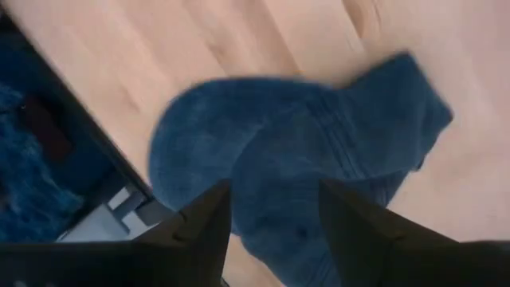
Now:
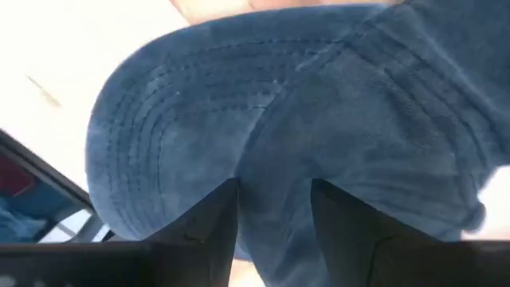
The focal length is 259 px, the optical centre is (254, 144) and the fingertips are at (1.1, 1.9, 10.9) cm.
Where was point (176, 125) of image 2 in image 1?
[206, 132]
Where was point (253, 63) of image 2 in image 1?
[255, 105]
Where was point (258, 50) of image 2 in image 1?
[259, 99]
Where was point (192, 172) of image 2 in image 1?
[210, 161]
